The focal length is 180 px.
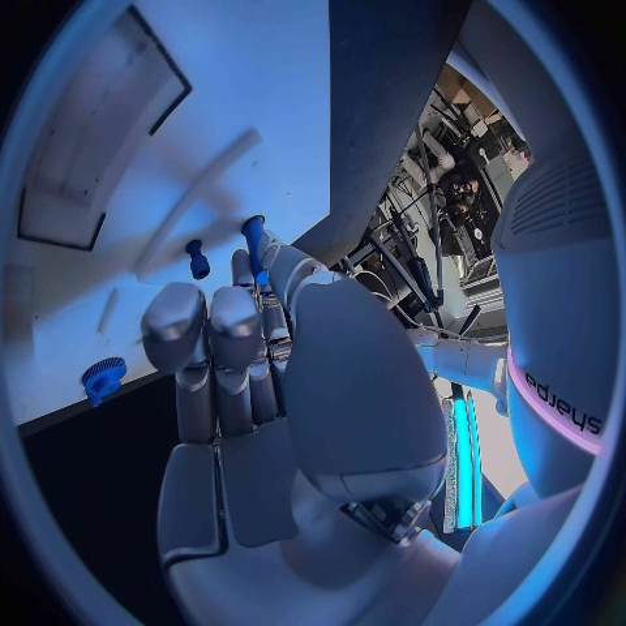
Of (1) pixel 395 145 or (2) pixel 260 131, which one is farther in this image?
(1) pixel 395 145

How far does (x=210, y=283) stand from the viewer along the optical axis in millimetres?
168

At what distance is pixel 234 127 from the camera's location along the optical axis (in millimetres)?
64

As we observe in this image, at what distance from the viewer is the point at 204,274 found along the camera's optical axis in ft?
0.35

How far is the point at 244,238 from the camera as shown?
5.64 inches

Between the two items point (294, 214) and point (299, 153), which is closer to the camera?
point (299, 153)

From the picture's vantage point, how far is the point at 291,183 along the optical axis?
0.13m

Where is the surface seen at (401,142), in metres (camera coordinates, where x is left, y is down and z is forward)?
(-0.118, -0.173, 0.165)

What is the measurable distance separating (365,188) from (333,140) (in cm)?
14.2

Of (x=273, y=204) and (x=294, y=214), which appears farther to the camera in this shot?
(x=294, y=214)

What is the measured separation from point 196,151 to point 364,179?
8.44 inches

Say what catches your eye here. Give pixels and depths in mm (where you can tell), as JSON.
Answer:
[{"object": "board", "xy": [235, 118]}, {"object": "small blue peg", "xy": [253, 235], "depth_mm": 123}]

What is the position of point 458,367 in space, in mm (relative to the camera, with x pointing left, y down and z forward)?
(-367, 107, 329)

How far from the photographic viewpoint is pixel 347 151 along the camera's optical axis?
0.459ft

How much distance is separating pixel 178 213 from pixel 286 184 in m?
0.08

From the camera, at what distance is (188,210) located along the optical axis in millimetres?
83

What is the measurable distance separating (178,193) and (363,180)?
222 millimetres

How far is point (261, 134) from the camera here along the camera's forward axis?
0.08 meters
